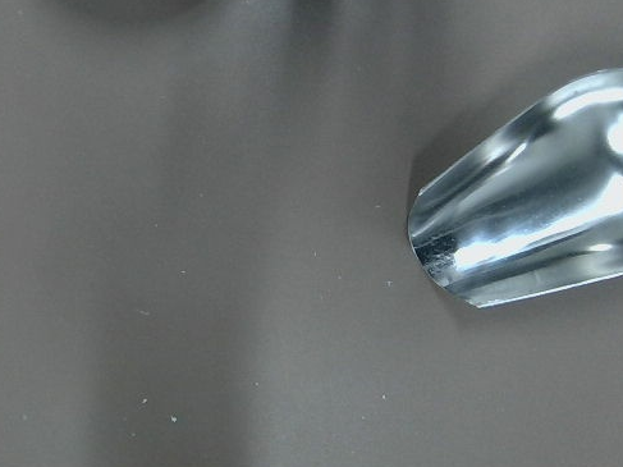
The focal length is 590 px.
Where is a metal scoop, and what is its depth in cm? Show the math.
Pixel: (549, 207)
Edge pixels: (523, 113), (566, 287)
Apparent span = √((566 − 523)² + (287 − 113)²) = 179 px
True span ≈ 9.0 cm
Distance from the camera = focal length × true span / apparent span = 590 × 9.0 / 179 = 29.7 cm
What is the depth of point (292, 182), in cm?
32.8
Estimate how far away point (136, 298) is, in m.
0.334
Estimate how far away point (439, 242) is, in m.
0.311
